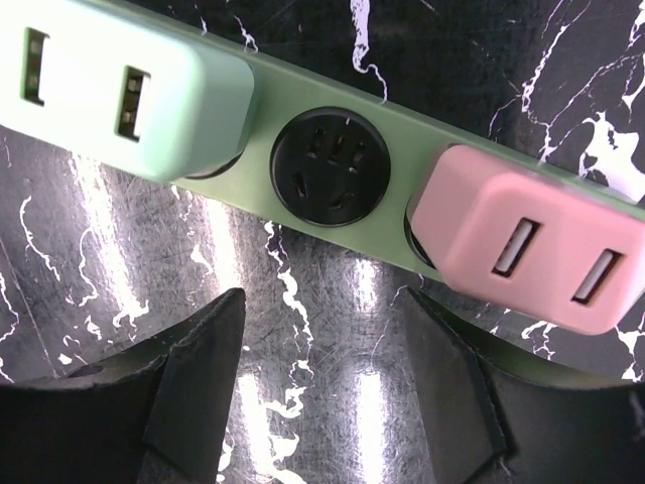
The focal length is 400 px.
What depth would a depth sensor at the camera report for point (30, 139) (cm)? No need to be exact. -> The depth is 16 cm.
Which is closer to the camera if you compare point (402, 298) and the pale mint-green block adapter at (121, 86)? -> the pale mint-green block adapter at (121, 86)
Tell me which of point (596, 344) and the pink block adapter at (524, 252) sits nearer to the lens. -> Closer: the pink block adapter at (524, 252)
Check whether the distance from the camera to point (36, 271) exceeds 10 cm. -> yes
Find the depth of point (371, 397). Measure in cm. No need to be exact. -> I'd estimate 20 cm.
